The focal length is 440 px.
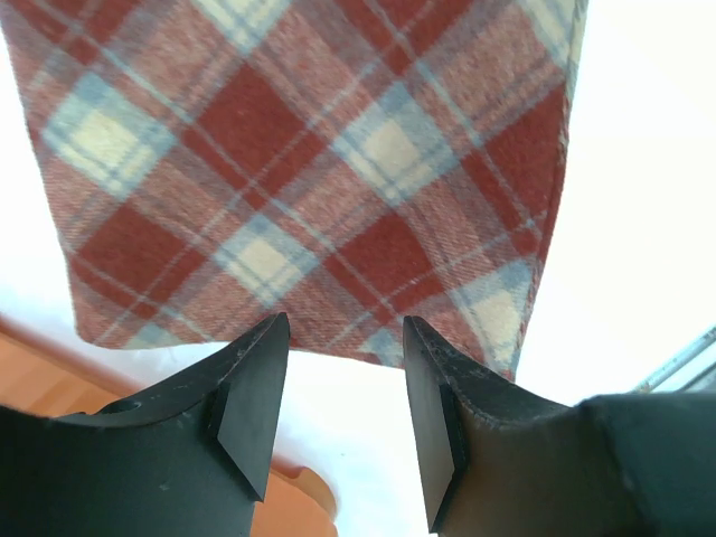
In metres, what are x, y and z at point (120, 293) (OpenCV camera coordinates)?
(-0.140, 0.015, 0.251)

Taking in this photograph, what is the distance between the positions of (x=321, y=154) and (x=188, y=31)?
0.256ft

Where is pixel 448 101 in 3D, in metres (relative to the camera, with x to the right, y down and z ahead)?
(0.037, -0.070, 0.184)

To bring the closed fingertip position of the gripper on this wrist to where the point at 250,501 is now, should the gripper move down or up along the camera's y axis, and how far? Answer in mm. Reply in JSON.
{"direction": "down", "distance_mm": 38}

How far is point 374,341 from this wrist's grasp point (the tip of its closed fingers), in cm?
9.2

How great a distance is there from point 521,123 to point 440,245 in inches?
2.61

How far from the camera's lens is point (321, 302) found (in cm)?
23.5

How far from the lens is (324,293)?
0.762ft

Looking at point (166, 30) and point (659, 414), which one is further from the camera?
point (166, 30)

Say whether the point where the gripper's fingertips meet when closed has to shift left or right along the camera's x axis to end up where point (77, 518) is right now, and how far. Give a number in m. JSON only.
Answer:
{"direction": "left", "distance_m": 0.024}

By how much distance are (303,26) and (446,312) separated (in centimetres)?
15.1

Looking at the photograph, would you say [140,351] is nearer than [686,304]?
No

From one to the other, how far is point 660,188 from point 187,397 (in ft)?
0.701

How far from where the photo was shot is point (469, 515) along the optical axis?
0.225ft

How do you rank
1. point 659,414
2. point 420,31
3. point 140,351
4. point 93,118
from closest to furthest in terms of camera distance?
point 659,414
point 420,31
point 93,118
point 140,351

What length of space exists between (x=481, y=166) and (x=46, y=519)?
0.189m

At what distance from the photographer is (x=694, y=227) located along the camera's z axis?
0.661 ft

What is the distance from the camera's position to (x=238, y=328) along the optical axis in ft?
0.816

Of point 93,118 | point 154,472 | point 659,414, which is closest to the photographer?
point 659,414

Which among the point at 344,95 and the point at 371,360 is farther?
the point at 371,360

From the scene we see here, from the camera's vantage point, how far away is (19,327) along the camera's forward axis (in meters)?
0.279

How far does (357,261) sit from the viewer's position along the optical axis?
22.2 cm

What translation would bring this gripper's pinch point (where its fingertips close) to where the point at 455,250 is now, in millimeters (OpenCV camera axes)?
(53, -25, 67)

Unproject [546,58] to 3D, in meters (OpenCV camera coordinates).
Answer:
(0.074, -0.083, 0.173)

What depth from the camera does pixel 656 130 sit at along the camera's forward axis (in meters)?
0.185

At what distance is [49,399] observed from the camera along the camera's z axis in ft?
0.823

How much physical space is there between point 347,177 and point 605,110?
4.58 inches
